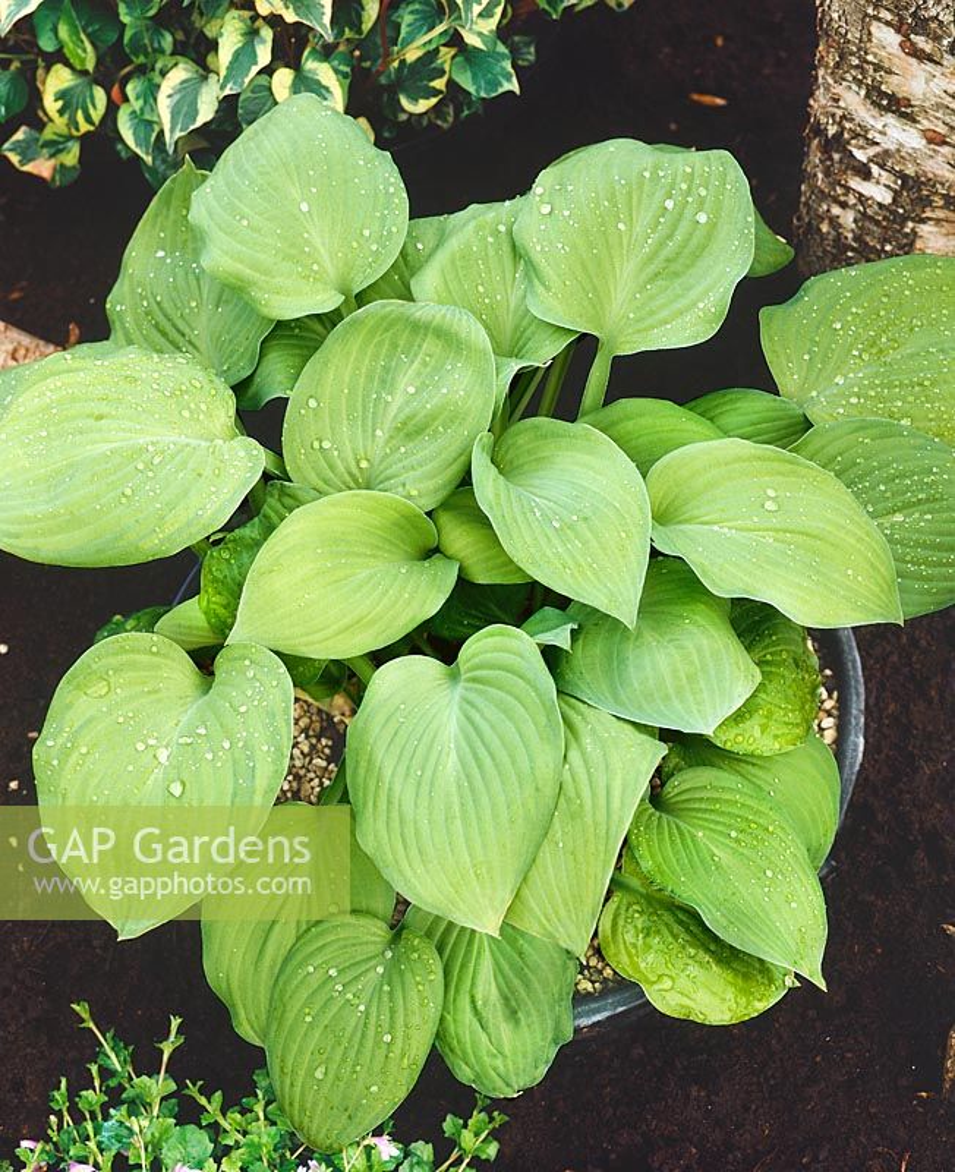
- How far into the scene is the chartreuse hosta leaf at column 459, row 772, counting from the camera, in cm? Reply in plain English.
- The range from the camera to the chartreuse hosta leaf at column 459, row 772 is 90.6 cm.
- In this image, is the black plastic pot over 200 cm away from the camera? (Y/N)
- N.
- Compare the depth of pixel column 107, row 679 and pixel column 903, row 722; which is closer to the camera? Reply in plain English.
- Out of pixel column 107, row 679 and pixel column 903, row 722, closest to the camera is pixel column 107, row 679.
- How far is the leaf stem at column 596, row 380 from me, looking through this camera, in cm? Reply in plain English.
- The camera sees the leaf stem at column 596, row 380 at a depth of 105.7 cm.
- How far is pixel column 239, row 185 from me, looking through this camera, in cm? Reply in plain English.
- Pixel column 239, row 185 appears at a camera distance of 99.6 cm.
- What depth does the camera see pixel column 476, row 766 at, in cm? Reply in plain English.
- Pixel column 476, row 766 is at a depth of 90.5 cm.
